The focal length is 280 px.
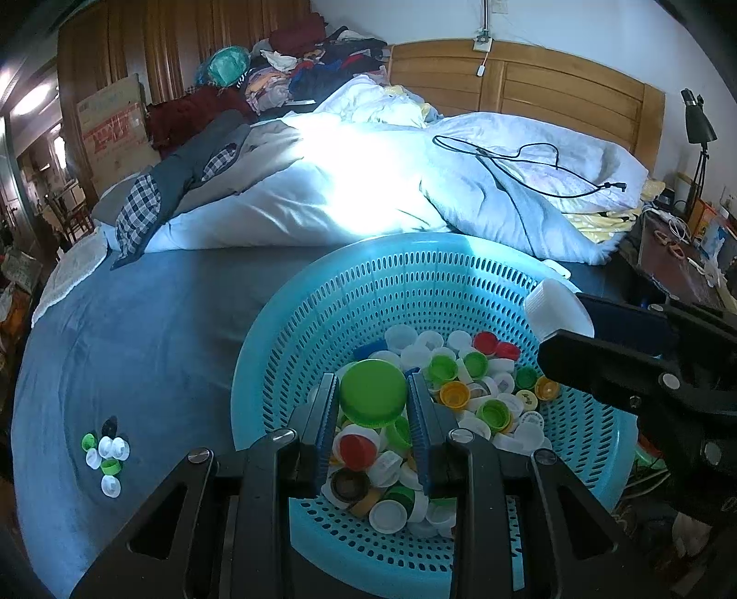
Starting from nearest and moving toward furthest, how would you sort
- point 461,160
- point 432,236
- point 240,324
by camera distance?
point 432,236 < point 240,324 < point 461,160

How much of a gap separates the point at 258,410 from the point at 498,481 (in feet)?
0.583

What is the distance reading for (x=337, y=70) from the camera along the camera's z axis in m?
1.092

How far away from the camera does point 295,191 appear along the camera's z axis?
0.583m

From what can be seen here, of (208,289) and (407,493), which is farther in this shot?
(208,289)

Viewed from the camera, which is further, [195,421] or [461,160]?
[461,160]

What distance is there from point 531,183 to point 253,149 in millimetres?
753

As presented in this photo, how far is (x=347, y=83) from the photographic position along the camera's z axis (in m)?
1.070

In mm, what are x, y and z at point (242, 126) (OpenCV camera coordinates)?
(-466, -679, 796)

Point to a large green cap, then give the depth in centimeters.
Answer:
(373, 392), 11.5 centimeters

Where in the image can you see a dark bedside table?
(667, 257)

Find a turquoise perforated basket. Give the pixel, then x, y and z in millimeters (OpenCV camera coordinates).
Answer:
(322, 322), at (-50, 12, 300)

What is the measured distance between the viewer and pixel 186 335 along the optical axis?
1.212ft

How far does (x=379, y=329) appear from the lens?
13.87 inches

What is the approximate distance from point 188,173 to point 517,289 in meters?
0.845

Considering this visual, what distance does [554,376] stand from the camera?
0.080 metres

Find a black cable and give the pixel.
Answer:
(517, 160)

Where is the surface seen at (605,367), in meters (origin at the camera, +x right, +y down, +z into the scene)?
(0.073, 0.017, 0.063)

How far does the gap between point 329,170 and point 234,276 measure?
0.333 metres

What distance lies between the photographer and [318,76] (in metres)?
1.081

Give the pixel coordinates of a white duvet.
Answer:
(346,194)

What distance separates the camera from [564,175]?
1.602 feet
